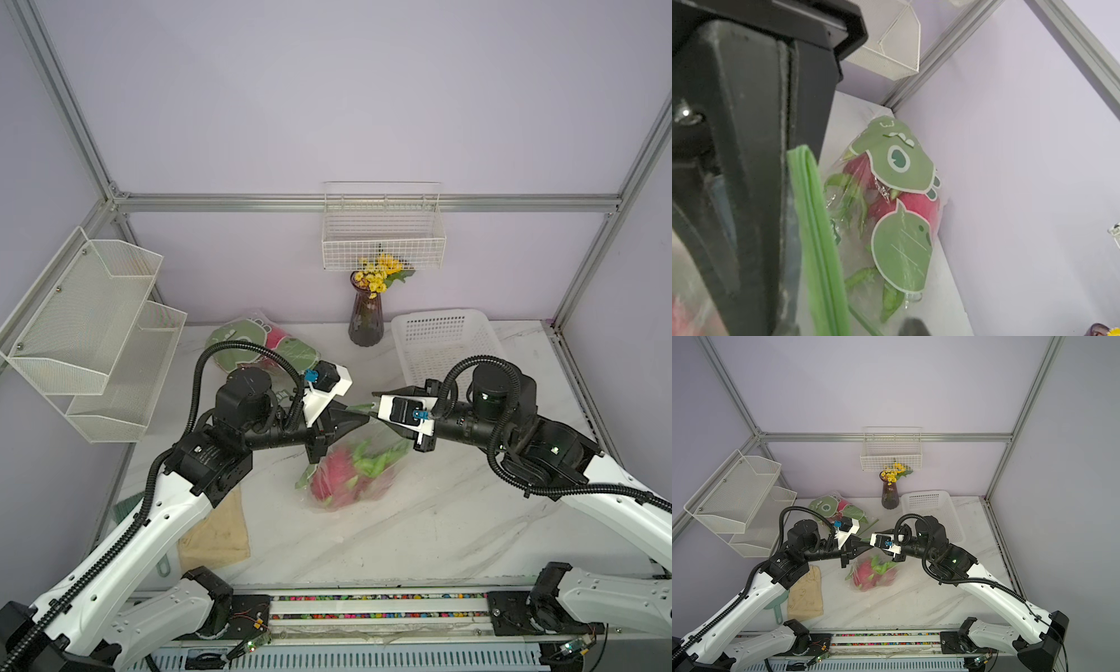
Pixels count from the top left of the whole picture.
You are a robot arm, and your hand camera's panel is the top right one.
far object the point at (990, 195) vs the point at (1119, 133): the point at (990, 195)
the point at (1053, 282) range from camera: 63cm
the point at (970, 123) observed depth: 79cm
